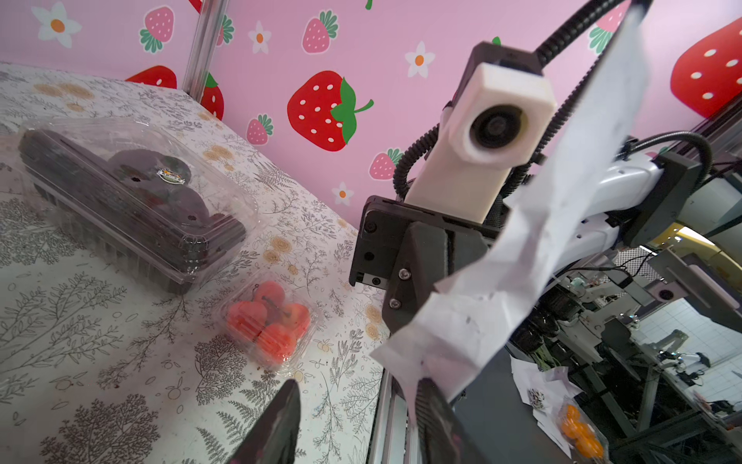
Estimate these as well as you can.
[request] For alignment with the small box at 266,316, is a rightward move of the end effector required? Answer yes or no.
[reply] no
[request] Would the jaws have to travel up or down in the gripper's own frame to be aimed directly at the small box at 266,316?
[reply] down
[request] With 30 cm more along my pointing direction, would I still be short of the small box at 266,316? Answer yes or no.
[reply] no
